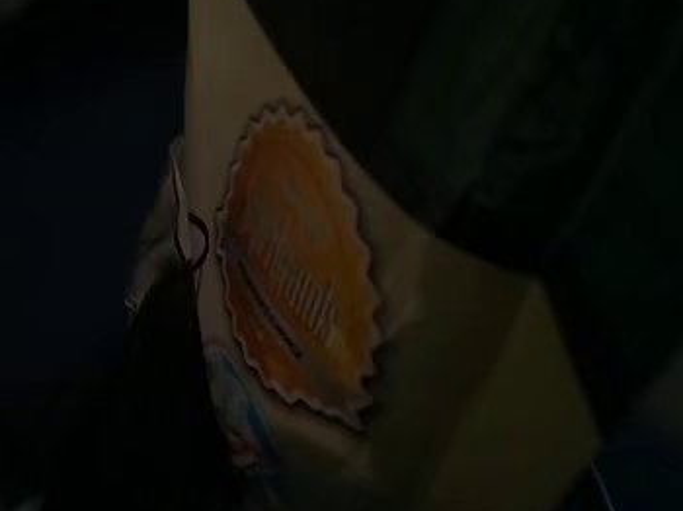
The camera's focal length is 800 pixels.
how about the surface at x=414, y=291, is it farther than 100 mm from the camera Nope.
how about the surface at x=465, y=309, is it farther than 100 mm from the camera Nope.
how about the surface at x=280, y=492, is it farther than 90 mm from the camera Nope.
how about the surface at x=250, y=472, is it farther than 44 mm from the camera Yep.
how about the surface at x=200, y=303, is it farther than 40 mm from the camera Yep.
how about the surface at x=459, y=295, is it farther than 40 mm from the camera Yep.
